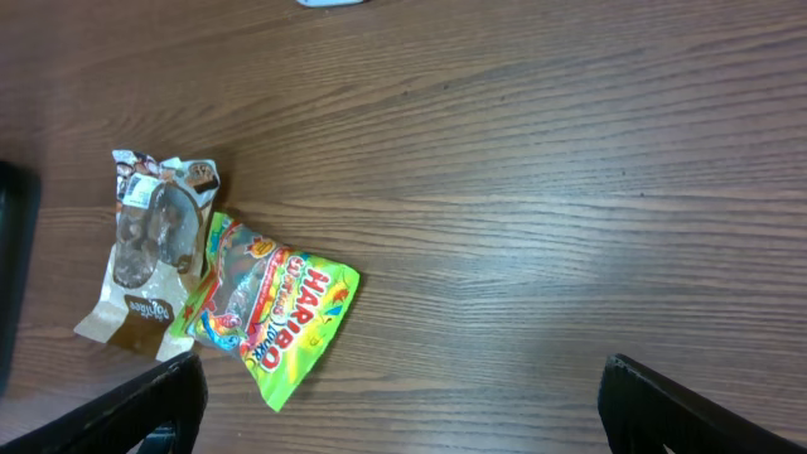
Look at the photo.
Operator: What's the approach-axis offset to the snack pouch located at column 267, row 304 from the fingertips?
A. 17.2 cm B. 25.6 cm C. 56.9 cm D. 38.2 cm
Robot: B
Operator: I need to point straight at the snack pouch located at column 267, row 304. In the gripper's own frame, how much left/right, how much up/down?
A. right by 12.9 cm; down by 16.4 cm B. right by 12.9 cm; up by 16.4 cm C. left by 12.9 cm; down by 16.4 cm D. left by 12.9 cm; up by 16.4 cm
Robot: C
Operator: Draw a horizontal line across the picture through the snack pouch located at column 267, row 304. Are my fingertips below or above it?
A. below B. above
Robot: A
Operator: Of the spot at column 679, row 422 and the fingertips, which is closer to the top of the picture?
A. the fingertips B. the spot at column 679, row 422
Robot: A
